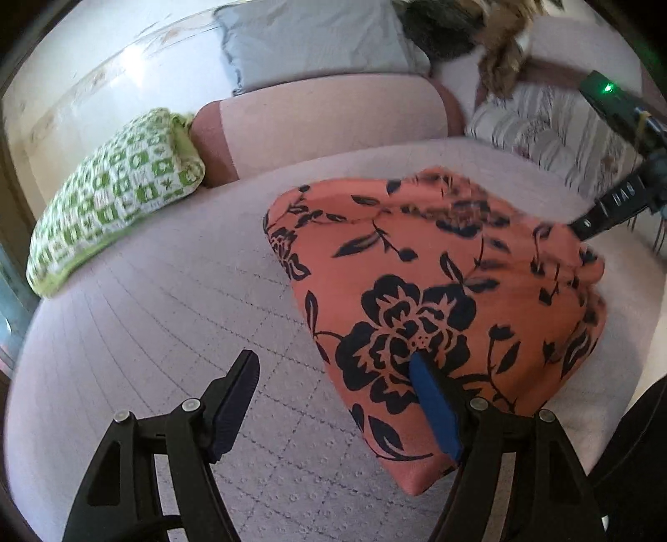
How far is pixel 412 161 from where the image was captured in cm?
45.6

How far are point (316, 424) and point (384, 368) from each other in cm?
6.4

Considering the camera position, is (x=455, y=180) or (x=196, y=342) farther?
(x=455, y=180)

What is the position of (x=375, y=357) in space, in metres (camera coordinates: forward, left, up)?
(0.122, -0.021, -0.035)

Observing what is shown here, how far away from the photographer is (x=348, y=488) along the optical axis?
0.11 metres

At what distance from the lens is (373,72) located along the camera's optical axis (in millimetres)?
563

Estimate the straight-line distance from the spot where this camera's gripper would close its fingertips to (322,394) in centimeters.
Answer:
4.6

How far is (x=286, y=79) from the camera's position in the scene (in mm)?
532

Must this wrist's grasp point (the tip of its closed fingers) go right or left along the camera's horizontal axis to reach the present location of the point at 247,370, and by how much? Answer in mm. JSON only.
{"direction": "left", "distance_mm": 35}

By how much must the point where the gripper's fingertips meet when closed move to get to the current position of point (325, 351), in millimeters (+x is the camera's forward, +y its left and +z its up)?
(9, 4, -2)

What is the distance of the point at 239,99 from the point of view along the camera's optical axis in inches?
19.51

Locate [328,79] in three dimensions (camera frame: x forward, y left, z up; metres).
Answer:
(0.524, 0.012, 0.554)

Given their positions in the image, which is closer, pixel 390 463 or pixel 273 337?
pixel 390 463

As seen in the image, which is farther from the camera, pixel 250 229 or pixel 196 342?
pixel 250 229

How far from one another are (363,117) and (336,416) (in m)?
0.65

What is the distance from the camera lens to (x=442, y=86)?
601mm

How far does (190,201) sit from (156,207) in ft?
0.26

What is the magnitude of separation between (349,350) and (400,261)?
0.07 meters

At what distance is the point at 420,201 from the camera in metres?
0.22

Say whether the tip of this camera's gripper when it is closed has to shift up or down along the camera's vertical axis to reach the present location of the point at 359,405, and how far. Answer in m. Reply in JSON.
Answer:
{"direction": "down", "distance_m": 0.022}

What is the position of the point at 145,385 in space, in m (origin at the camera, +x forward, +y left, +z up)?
(0.168, 0.165, -0.088)

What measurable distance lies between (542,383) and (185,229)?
469 mm

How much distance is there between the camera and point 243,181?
498 millimetres

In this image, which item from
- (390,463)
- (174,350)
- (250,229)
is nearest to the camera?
(390,463)

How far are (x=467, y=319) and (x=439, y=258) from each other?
49 millimetres

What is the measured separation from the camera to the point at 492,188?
0.35 meters

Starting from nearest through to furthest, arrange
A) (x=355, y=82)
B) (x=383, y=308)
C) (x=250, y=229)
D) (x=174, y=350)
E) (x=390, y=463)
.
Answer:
(x=390, y=463), (x=383, y=308), (x=174, y=350), (x=250, y=229), (x=355, y=82)
